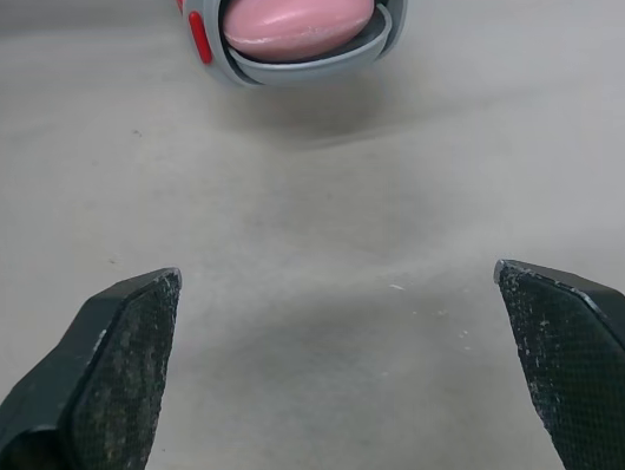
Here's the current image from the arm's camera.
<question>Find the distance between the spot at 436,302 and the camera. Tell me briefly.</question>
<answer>15.3 cm.</answer>
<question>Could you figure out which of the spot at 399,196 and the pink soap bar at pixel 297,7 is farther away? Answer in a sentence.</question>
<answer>The spot at 399,196 is farther.</answer>
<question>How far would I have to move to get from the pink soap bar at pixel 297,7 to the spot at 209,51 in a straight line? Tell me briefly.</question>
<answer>roughly 3.2 cm</answer>
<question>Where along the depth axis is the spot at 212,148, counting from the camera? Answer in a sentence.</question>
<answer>I'd estimate 19.2 cm.</answer>
